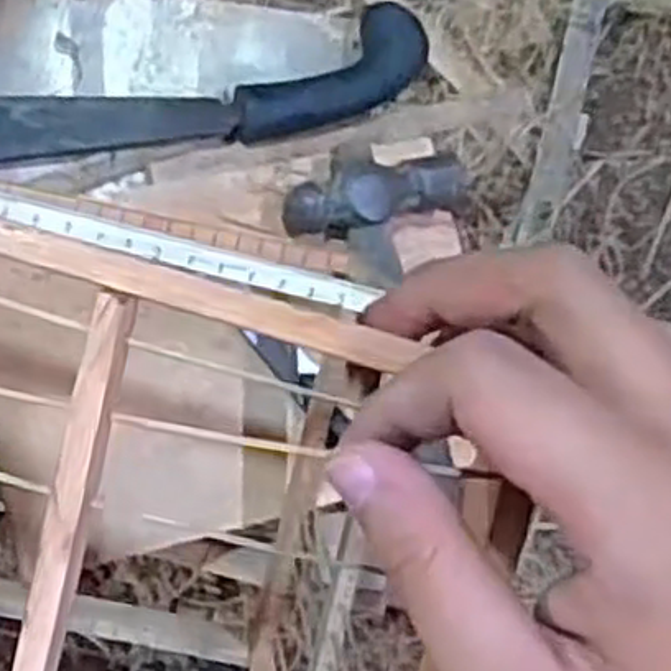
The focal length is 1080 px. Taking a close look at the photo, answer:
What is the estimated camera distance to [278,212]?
24.15 inches

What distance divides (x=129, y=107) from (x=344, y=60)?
0.149 metres

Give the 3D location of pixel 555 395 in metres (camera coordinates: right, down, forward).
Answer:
(0.043, 0.011, 0.229)

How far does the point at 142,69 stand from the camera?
640 millimetres

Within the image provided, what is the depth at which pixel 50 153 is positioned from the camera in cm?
60.9

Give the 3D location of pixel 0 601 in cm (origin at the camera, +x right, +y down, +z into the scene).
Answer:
(-17.1, 13.4, 55.4)

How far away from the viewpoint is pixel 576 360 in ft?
0.806

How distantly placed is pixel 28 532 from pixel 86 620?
53 millimetres

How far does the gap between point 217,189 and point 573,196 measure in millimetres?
400

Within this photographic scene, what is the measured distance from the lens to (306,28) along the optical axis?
26.64 inches

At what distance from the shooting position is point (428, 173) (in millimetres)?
624

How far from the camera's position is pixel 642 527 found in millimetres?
220

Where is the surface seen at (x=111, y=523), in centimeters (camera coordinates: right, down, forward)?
(-11.7, 9.6, 56.3)

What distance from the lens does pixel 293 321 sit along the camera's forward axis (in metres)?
0.263

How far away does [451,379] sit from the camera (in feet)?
0.783
